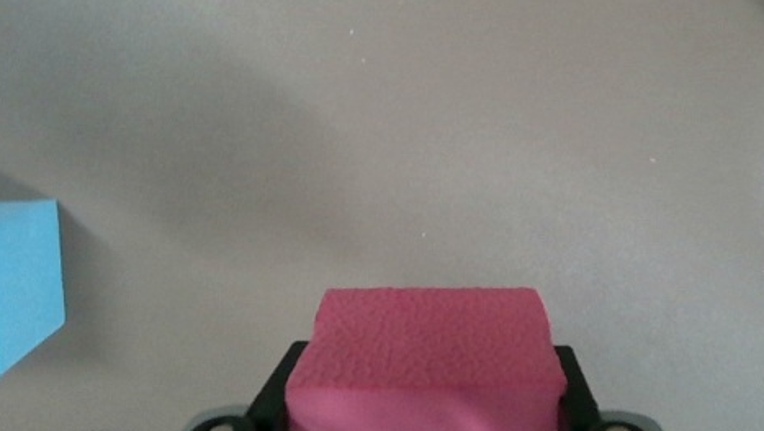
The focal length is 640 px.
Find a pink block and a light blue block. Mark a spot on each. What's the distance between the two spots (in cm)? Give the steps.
Pink block: pixel (424, 392), depth ≈ 12.4 cm
Light blue block: pixel (2, 266), depth ≈ 24.6 cm
Offset in the image plane ≈ 17.4 cm
Depth offset = 24.6 - 12.4 = 12.2 cm
Distance = √(offset in the image plane² + depth offset²) = √(17.4² + 12.2²) = 21.3 cm
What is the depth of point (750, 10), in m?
0.35
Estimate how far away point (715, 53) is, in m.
0.35
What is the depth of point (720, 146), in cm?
35.8
